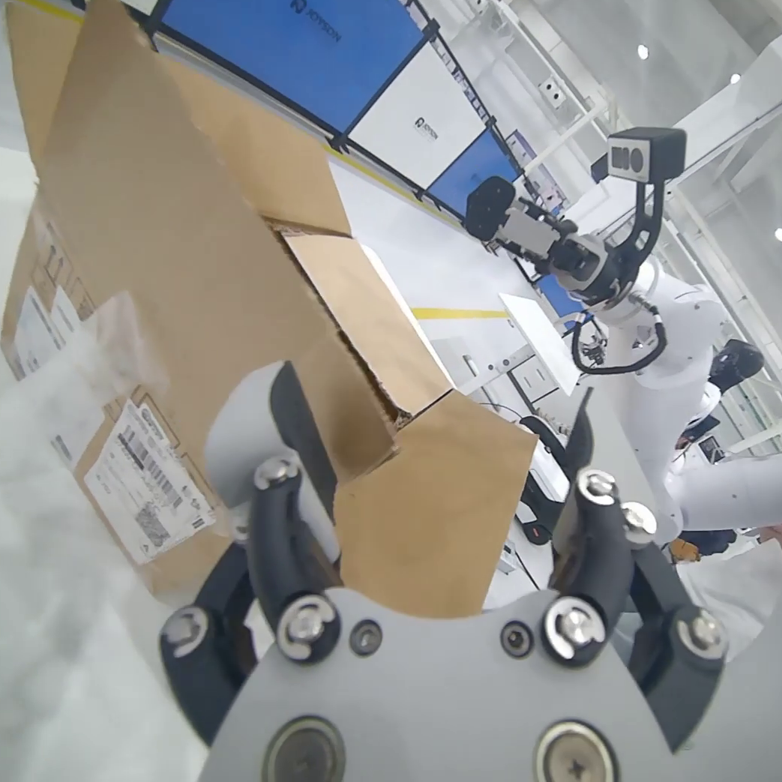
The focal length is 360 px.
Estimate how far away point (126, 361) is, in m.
0.181
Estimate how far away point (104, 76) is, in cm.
13.5
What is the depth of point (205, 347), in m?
0.155
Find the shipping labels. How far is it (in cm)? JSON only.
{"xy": [144, 469], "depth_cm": 20.3}
